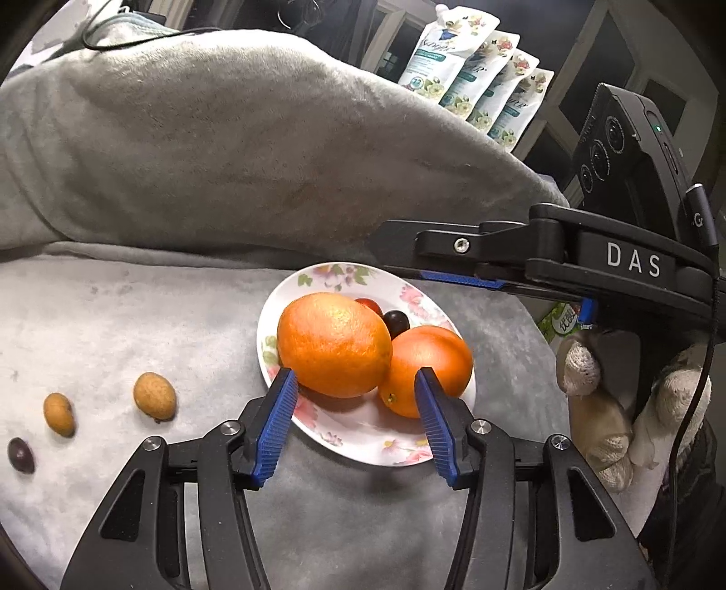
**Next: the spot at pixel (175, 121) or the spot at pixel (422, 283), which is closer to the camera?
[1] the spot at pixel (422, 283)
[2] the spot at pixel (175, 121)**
2

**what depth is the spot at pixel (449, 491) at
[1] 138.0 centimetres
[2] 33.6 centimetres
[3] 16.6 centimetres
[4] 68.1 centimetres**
3

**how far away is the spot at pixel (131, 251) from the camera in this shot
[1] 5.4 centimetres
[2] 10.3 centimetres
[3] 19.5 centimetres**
3

